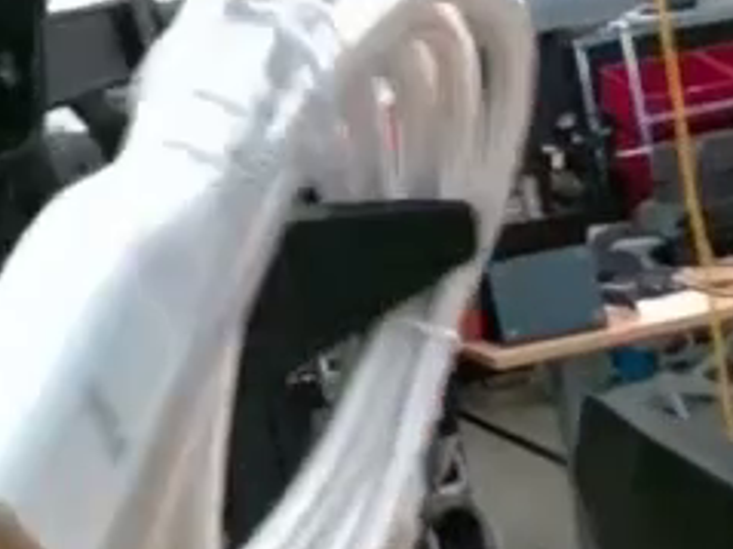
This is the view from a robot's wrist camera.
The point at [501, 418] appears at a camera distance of 416 centimeters.
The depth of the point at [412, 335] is 19 centimeters.
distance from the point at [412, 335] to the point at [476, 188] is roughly 3 centimeters
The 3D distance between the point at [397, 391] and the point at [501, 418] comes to 404 centimeters.
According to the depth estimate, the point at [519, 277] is 223 centimeters from the camera.
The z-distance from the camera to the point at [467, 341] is 226 centimeters.
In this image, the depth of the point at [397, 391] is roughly 19 centimeters.
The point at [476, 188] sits 19 centimeters from the camera.
